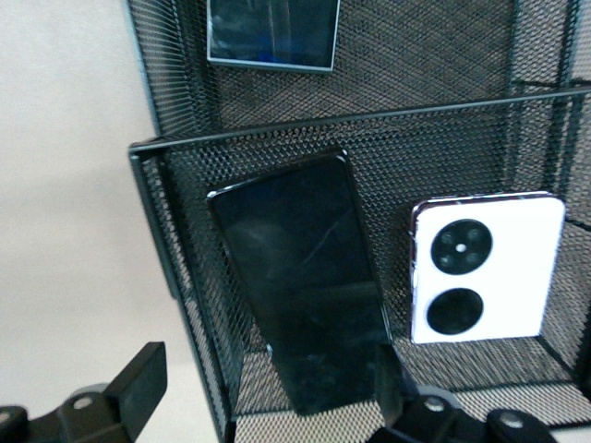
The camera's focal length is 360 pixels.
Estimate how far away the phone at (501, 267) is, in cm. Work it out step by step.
True size ~ 7.5 cm
Edges: (411, 267), (552, 267)
Size in pixels = 552 - 411 = 141 px
Depth = focal length * true size / size in pixels = 360 * 7.5 / 141 = 19.1 cm
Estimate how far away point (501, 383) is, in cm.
24.4
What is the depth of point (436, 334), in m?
0.205
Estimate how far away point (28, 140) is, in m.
0.297
